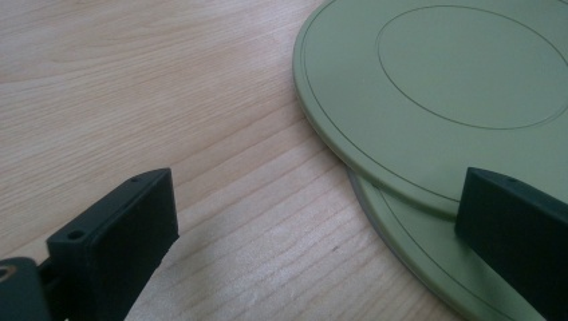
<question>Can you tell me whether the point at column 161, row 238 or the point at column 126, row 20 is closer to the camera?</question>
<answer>the point at column 161, row 238</answer>
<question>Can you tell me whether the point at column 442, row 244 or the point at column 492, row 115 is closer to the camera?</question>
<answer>the point at column 442, row 244</answer>
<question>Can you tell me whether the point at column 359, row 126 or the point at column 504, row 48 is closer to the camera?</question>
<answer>the point at column 359, row 126</answer>
